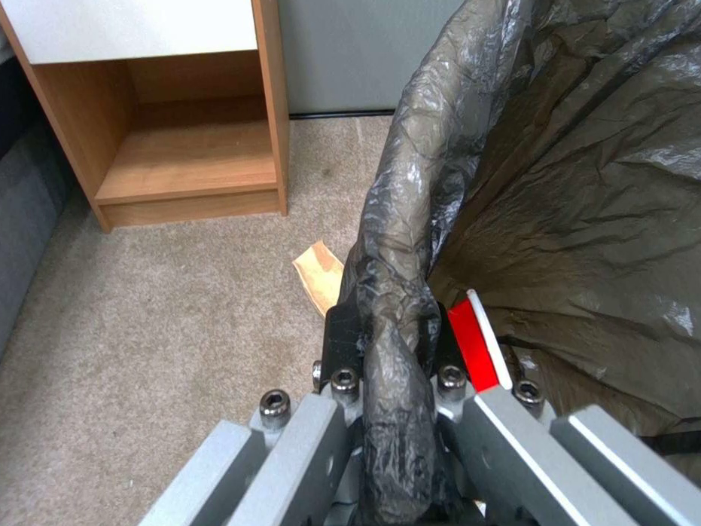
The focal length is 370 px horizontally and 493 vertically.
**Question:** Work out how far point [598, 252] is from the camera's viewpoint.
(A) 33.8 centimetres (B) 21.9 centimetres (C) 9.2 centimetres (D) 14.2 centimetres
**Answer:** B

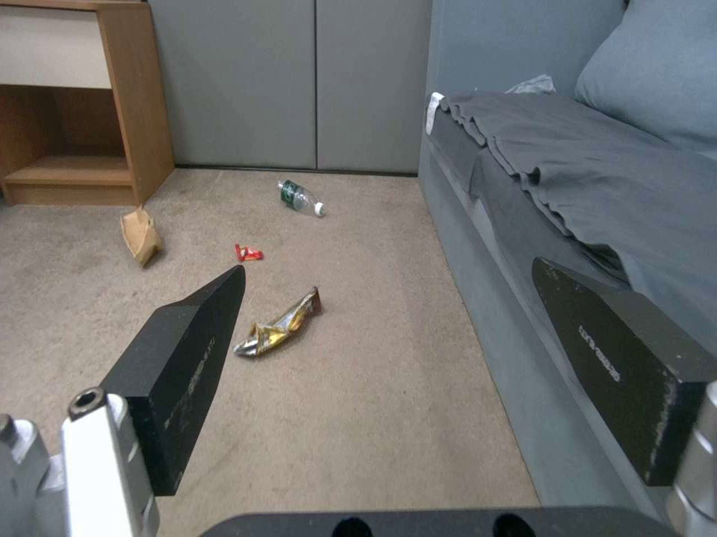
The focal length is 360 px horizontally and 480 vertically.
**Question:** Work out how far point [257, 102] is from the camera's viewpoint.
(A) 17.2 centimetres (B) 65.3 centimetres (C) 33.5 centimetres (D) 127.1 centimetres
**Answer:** D

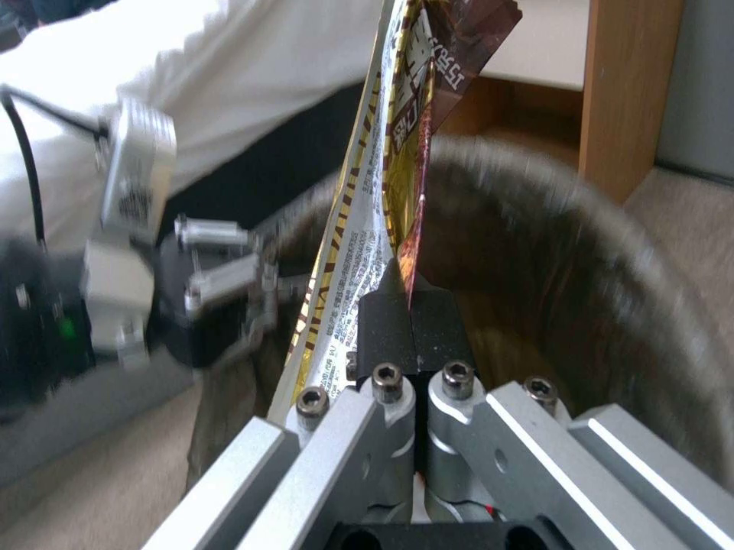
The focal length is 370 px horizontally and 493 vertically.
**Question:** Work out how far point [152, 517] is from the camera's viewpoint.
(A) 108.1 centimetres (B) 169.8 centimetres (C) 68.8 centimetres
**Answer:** C

